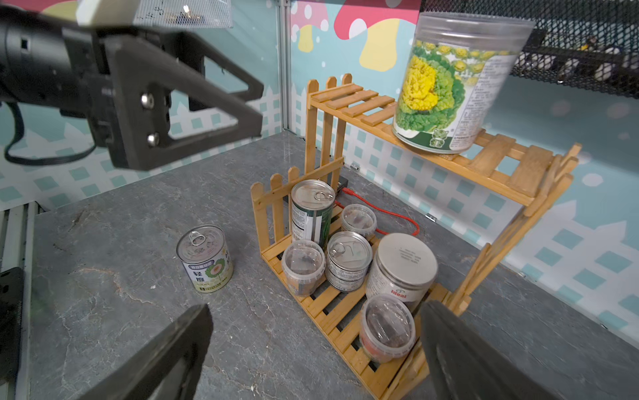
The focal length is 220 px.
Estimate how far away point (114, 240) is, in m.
0.461
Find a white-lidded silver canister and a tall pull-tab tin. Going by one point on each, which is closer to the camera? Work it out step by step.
White-lidded silver canister: at (403, 268), depth ≈ 31.1 cm
Tall pull-tab tin: at (312, 211), depth ≈ 36.1 cm
Depths: 31.1 < 36.1
Answer: white-lidded silver canister
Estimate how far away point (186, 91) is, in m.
0.134
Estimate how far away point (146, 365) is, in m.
0.063
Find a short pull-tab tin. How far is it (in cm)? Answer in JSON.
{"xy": [348, 257], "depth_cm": 37.1}
